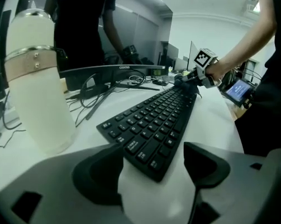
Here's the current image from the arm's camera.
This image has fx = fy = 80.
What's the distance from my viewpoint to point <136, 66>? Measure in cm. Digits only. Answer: 31.0
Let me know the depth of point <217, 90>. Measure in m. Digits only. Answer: 0.535
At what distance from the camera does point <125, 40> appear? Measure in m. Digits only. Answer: 0.226
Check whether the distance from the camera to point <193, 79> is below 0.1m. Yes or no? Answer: no
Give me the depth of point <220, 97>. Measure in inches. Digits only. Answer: 15.1
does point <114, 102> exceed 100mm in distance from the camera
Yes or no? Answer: yes
